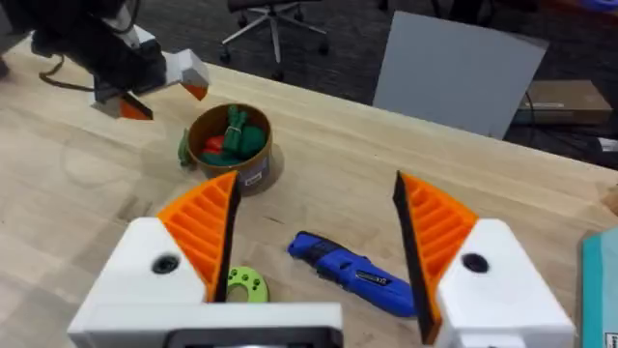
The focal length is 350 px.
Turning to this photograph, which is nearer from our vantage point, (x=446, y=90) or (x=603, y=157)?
(x=446, y=90)

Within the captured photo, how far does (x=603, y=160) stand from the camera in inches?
68.50

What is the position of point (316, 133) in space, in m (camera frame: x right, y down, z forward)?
(0.006, -0.070, 0.713)

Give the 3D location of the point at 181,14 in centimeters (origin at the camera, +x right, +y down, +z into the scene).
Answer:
(-88.9, -104.3, 237.7)

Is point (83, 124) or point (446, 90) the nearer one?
point (83, 124)

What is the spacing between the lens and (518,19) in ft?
7.773

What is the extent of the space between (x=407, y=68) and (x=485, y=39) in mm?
316

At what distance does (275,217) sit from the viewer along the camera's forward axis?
607 millimetres

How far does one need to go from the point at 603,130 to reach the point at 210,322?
2.359m

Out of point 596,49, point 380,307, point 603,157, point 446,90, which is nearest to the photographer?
point 380,307

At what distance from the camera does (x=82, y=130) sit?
712 mm

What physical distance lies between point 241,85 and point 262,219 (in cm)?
33.9

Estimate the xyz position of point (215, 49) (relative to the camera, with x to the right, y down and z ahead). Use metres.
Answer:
(-0.592, -0.725, 2.152)

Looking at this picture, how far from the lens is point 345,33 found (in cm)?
224.4

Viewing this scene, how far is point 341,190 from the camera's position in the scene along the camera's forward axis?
2.092 feet

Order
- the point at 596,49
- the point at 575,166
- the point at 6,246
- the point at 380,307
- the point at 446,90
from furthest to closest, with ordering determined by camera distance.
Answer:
the point at 596,49 > the point at 446,90 > the point at 575,166 > the point at 6,246 > the point at 380,307

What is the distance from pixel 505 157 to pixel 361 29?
71.20 inches

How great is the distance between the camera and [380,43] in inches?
86.16

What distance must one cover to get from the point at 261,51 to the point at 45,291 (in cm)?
183.5

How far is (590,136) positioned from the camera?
1833 mm

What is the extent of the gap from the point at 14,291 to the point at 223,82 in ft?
1.720

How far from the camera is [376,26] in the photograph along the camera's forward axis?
2.289 meters

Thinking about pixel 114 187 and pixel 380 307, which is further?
pixel 114 187
